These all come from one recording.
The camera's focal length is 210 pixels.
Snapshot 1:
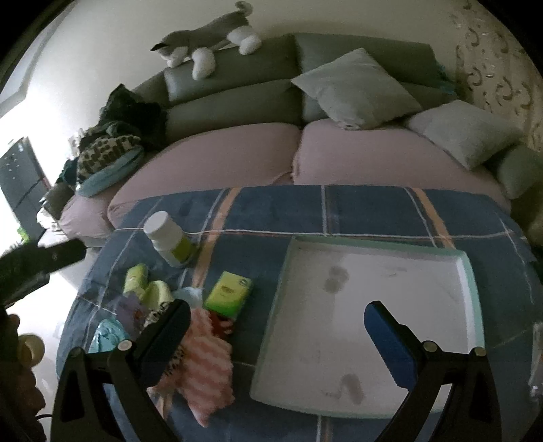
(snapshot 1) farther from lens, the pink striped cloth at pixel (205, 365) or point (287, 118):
Point (287, 118)
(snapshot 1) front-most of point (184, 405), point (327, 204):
Point (184, 405)
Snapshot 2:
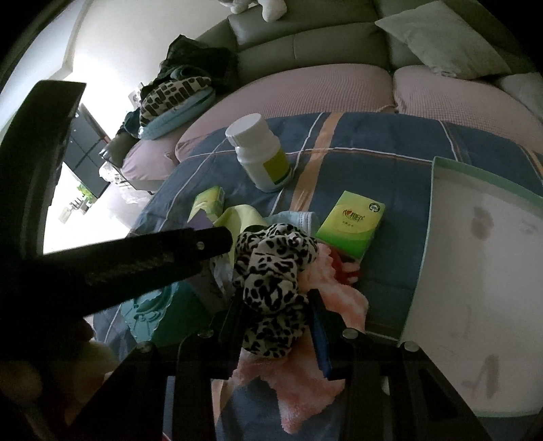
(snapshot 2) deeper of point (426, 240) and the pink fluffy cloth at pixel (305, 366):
Point (426, 240)
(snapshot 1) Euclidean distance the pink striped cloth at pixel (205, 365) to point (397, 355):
18 centimeters
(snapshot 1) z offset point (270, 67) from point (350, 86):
17 centimeters
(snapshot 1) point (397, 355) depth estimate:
7 centimeters
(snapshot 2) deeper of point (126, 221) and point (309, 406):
Point (126, 221)
